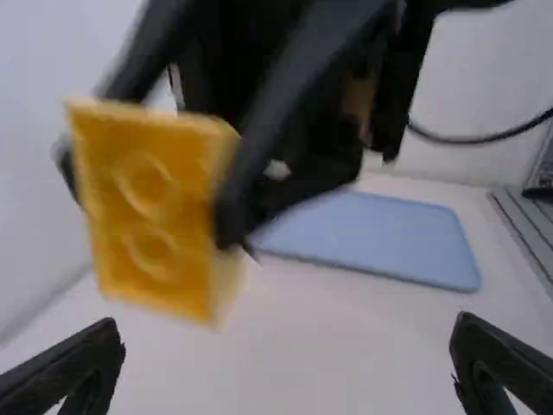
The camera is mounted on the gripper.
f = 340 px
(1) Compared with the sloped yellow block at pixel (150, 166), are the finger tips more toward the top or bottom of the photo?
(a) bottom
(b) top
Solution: a
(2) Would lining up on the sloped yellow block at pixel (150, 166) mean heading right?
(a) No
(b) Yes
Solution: a
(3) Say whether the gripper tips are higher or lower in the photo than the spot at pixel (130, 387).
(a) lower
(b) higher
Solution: b
